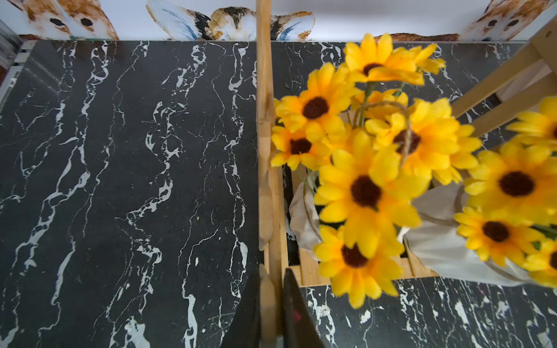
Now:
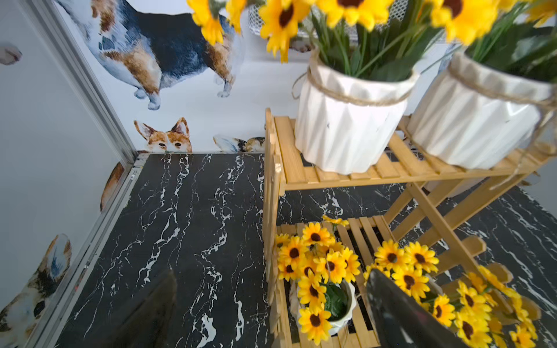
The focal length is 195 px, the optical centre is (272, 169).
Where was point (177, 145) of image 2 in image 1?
[87, 24]
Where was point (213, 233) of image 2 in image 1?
[148, 180]
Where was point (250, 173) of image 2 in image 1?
[217, 76]
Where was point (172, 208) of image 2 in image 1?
[77, 137]
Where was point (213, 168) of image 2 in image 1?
[152, 68]
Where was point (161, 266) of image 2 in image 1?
[56, 239]
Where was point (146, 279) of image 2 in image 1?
[29, 262]
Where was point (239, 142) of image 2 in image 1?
[198, 18]
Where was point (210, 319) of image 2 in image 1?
[140, 327]
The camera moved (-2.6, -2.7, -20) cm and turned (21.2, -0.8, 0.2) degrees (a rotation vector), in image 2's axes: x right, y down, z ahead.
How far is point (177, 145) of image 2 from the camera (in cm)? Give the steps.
Same point in image 1: (87, 24)
Lens distortion: small, but non-square pixels can throw off triangulation
Depth by eye: about 60.6 cm
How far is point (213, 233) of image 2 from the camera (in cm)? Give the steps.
Same point in image 1: (148, 180)
Lens distortion: small
Without the rotation = (148, 180) rotated by (-21.2, 0.8, -0.2) degrees = (140, 258)
Shift in x = 140 - 213 = -73 px
Pixels from centre = 140 - 272 = -132 px
Depth = (focal length * move right - pixels from centre * move ahead) / shift = (195 * (-2.6) - (-132) * (-20)) / (-73) = (-507 - 2640) / (-73) = -3147 / (-73) = 43.1 cm
